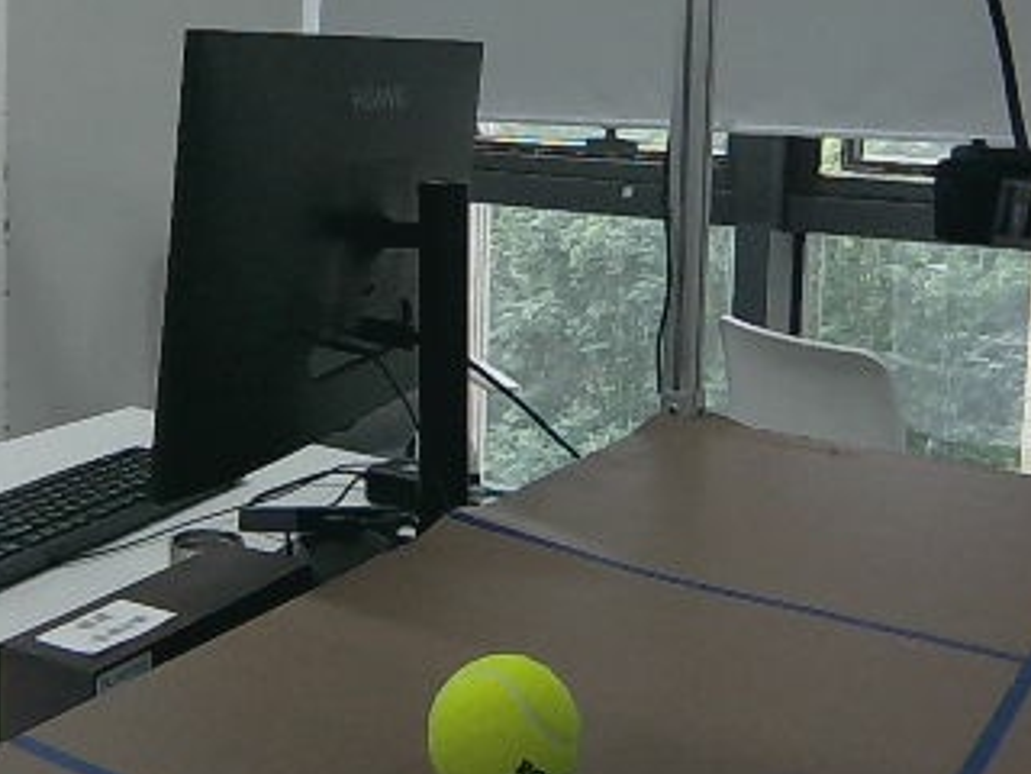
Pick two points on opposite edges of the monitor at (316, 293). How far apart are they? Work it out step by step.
Actual size ≈ 31.4 cm
Endpoints: (310, 440), (329, 38)
Size in pixels = √((329 - 310)² + (440 - 38)²) = 402 px
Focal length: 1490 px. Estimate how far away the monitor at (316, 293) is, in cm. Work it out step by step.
Depth = focal length · actual size / size in pixels = 1490 · 31.4 / 402 = 116.4 cm
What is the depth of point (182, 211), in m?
0.974
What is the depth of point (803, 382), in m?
2.123
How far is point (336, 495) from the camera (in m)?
1.421
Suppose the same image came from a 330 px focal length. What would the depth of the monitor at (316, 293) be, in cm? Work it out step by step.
Depth = focal length · actual size / size in pixels = 330 · 31.4 / 402 = 25.8 cm
